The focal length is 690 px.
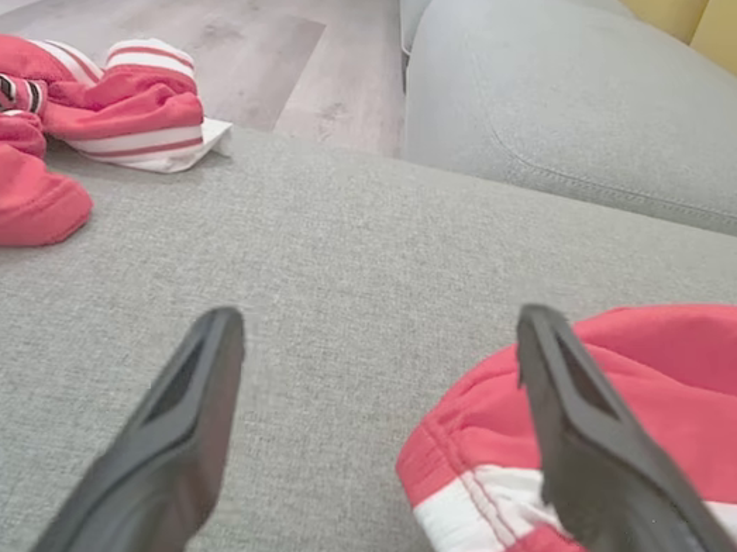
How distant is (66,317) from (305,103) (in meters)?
1.437

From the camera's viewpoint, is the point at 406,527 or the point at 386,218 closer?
the point at 406,527

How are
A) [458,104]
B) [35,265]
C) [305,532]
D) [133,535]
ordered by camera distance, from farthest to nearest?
[458,104] > [35,265] > [305,532] > [133,535]

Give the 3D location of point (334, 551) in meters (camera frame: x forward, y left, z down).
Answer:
(0.193, 0.009, 0.077)

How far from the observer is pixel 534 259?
0.353 meters

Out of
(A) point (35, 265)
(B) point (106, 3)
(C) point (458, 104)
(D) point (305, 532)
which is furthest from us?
(B) point (106, 3)

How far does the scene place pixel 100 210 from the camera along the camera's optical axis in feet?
1.017

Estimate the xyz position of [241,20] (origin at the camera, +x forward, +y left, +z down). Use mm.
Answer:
(2114, 386, -787)

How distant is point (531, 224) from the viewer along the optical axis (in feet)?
1.304

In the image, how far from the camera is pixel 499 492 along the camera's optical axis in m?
0.151

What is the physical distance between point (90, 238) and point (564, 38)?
2.961 ft

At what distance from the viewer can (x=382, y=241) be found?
0.335 m

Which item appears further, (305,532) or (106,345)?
(106,345)

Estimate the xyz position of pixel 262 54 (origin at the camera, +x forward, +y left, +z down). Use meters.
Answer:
(1.880, 0.286, -0.607)

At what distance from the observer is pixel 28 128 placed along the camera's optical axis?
295 mm

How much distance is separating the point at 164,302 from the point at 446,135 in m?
0.601

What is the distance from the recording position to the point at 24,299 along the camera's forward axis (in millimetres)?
250

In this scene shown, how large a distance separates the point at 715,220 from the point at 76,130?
55.8 cm

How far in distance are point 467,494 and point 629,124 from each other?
650 mm

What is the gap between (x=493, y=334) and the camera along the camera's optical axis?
288mm

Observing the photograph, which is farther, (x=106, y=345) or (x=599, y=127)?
(x=599, y=127)

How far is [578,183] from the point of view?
631mm

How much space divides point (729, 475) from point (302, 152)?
0.320 meters
